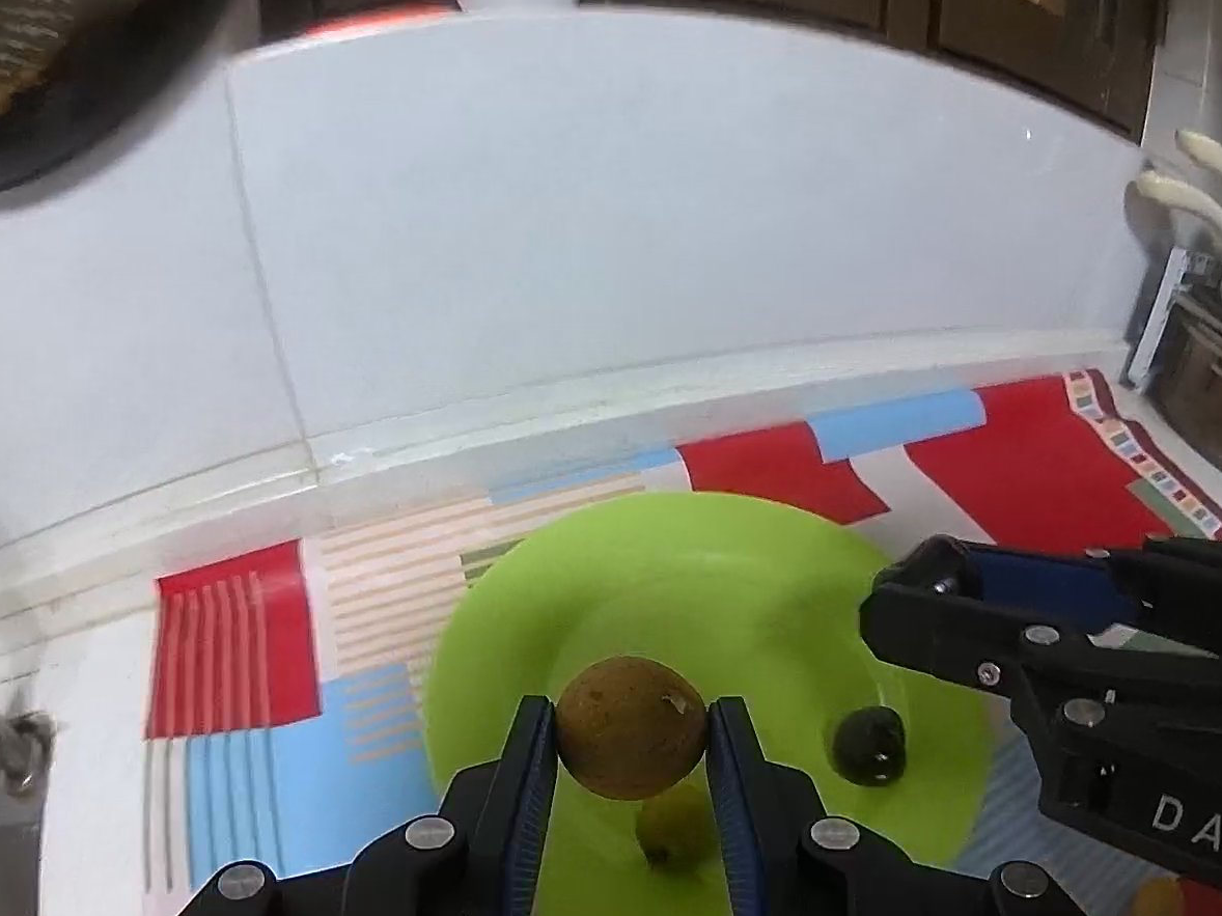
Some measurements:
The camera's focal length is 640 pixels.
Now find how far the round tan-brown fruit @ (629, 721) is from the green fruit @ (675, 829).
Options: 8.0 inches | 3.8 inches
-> 3.8 inches
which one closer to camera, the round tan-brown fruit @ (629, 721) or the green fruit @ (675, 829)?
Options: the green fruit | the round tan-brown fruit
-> the round tan-brown fruit
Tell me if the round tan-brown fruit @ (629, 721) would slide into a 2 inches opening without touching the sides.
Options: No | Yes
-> Yes
